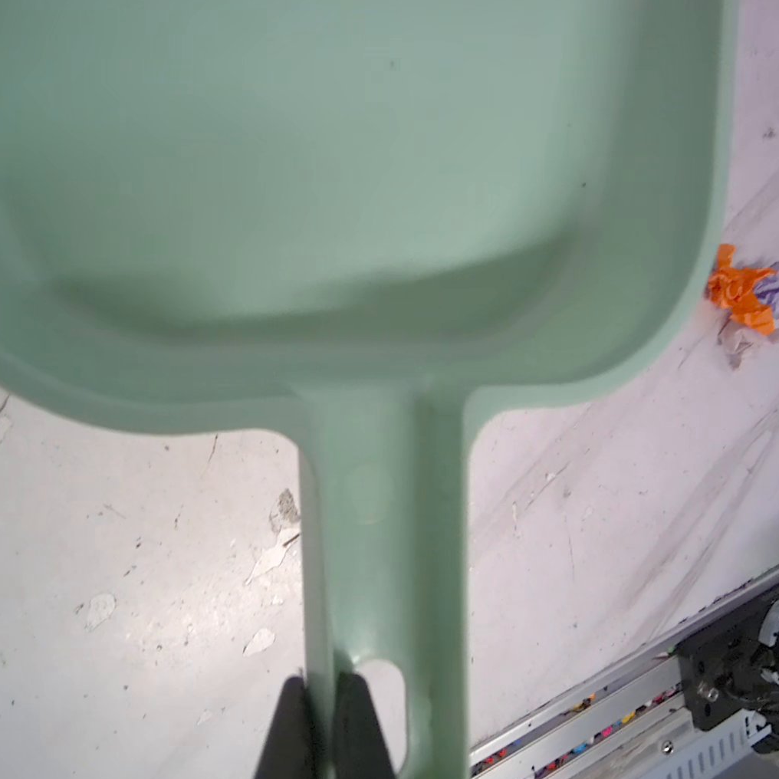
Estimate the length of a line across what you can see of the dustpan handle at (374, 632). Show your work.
Physical size ≈ 2.7 cm
Edges: (306, 633), (465, 632)
Size in pixels = √((465 − 306)² + (633 − 632)²) = 159 px
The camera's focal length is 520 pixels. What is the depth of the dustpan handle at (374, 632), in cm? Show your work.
Distance from the camera = focal length × physical size ÷ size in pixels = 520 × 2.7 ÷ 159 = 8.8 cm
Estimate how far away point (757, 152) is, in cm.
36.1
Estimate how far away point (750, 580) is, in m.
0.405
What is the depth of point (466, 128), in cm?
10.8
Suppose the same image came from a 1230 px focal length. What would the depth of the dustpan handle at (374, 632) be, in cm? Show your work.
Distance from the camera = focal length × physical size ÷ size in pixels = 1230 × 2.7 ÷ 159 = 20.9 cm
